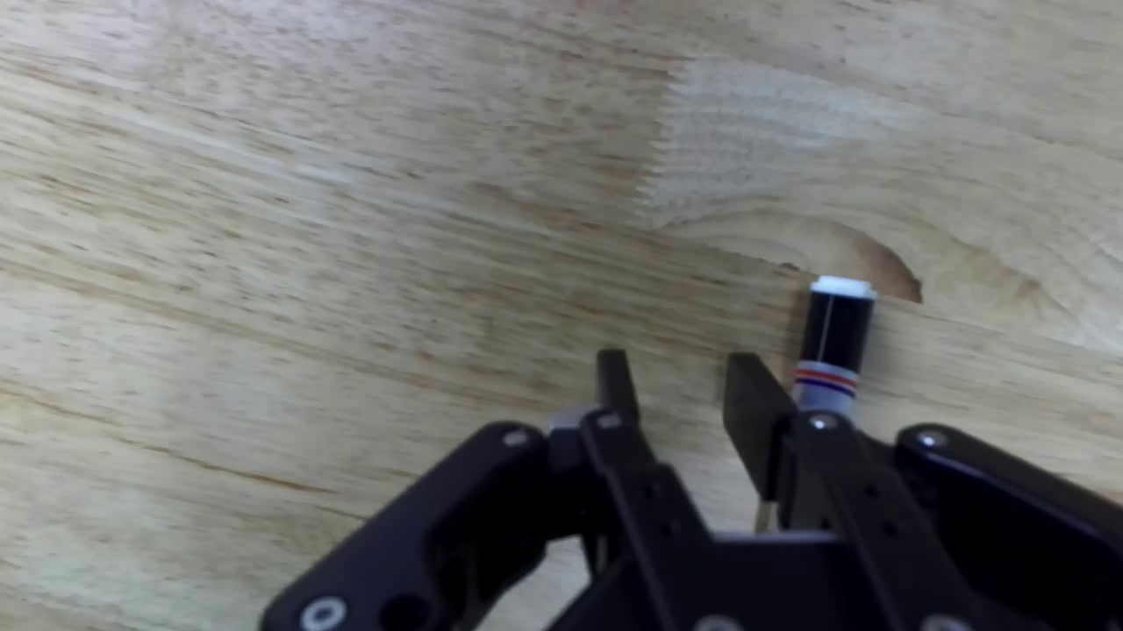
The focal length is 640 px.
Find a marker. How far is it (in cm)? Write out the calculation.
Location: (844, 296)
Edge pixels: (803, 340), (863, 351)
Size in pixels = √((863 - 803)² + (351 - 340)²) = 61 px
True size ≈ 1.5 cm
Depth = focal length · true size / size in pixels = 640 · 1.5 / 61 = 15.7 cm
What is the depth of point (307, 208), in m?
0.179
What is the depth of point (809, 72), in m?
0.173
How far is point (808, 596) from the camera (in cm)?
8.5
